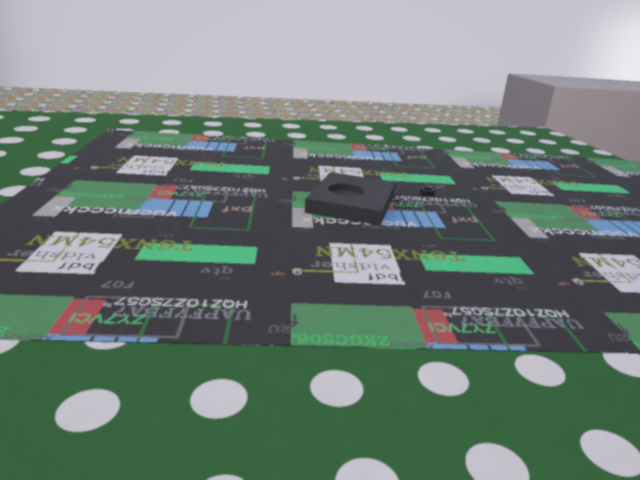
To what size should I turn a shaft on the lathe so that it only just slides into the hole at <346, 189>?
25 millimetres
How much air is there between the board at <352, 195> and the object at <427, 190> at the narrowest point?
20 millimetres
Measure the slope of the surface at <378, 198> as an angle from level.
0°
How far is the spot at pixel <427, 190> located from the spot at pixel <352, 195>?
61 millimetres
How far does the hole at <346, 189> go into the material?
5 millimetres
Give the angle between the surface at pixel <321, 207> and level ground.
90°
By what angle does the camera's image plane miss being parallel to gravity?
25°
